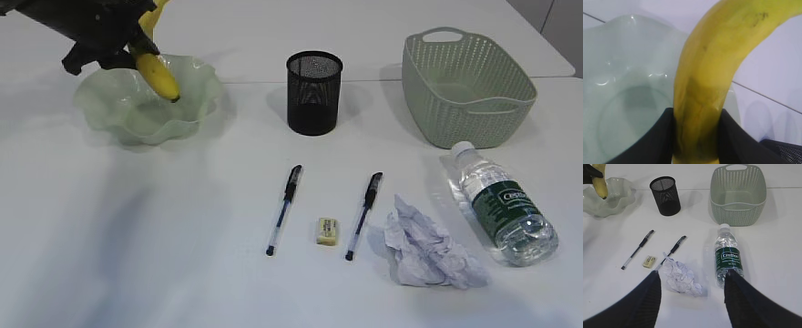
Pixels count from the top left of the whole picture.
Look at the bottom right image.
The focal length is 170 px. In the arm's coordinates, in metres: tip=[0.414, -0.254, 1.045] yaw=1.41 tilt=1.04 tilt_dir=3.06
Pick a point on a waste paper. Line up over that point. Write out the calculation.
Waste paper: at (680, 278)
Spot straight below the gripper: (708, 327)
Error right in the image ≈ -0.052 m
Error up in the image ≈ 0.092 m
Image right, in the arm's axes = (cos(yaw), sin(yaw)) = (cos(1.41), sin(1.41)) = (0.160, 0.987)
Image up, in the arm's axes = (-sin(yaw), cos(yaw)) = (-0.987, 0.160)
Move = error right × image right + error up × image up = -0.052 × (0.160, 0.987) + 0.092 × (-0.987, 0.160) = (-0.099, -0.037) m
New position = tip + move = (0.414, -0.254) + (-0.099, -0.037) = (0.315, -0.291) m
Length of the move = √((-0.099)² + (-0.037)²) = 0.106 m
Already lined up (within 0.02 m)? 0.106 ≥ 0.02, so no
